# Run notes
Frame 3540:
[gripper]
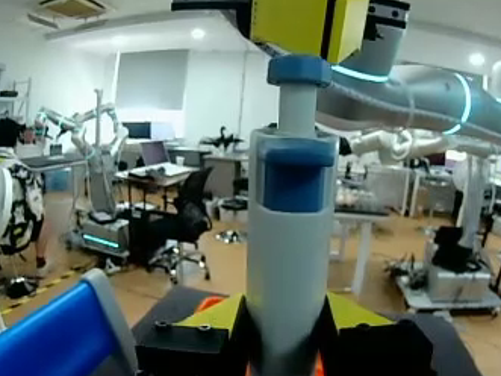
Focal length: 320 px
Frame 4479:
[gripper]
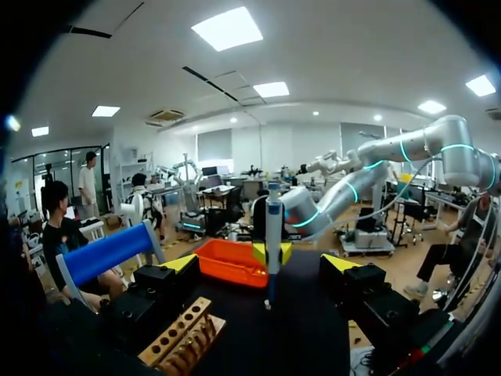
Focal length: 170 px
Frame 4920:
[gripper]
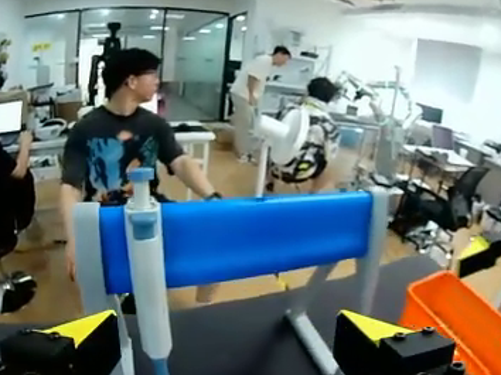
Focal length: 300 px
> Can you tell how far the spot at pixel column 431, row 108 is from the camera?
about 4.78 m
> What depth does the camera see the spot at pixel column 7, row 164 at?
about 1.02 m
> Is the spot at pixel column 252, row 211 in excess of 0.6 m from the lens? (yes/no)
no
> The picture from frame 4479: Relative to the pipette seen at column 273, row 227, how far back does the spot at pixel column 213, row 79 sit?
about 1.92 m
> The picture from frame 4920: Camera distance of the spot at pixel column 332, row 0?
about 4.25 m
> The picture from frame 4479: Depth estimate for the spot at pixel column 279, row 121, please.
about 4.91 m
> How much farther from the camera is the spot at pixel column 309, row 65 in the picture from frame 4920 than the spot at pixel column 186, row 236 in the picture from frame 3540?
2.31 m
